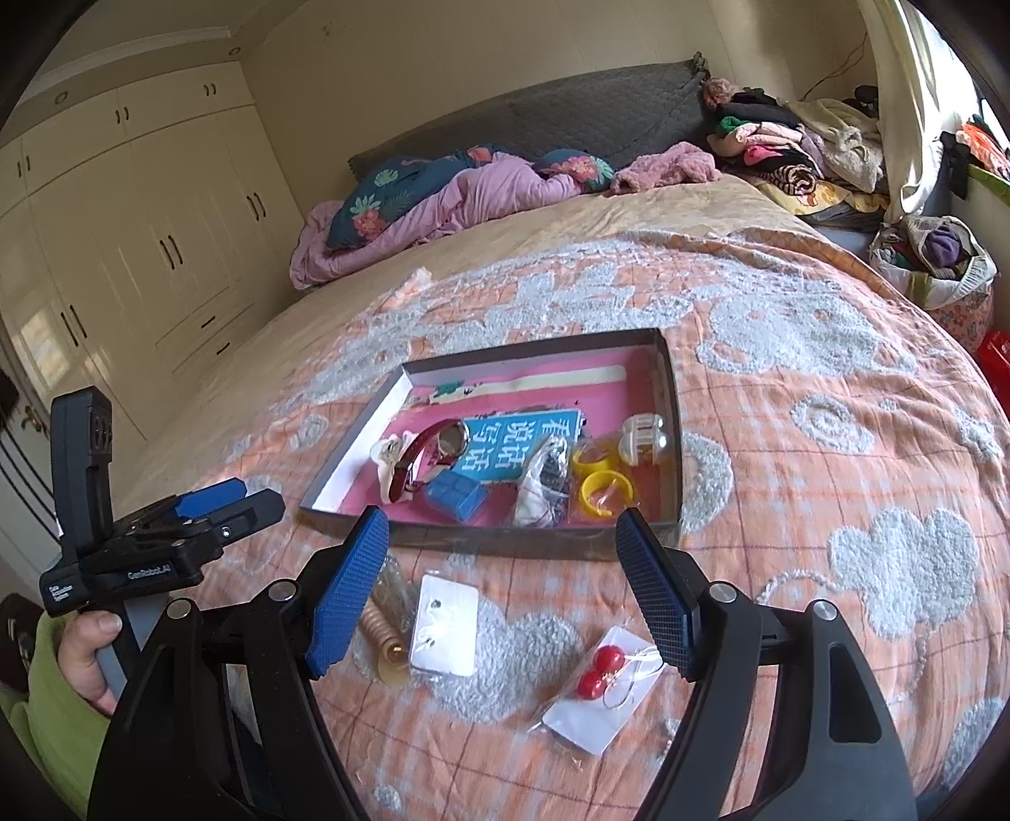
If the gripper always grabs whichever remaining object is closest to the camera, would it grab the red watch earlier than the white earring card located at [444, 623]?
No
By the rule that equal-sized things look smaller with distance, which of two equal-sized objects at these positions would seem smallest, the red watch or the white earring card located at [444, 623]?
The red watch
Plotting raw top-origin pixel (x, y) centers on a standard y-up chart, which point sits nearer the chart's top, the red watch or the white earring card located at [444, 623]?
The white earring card
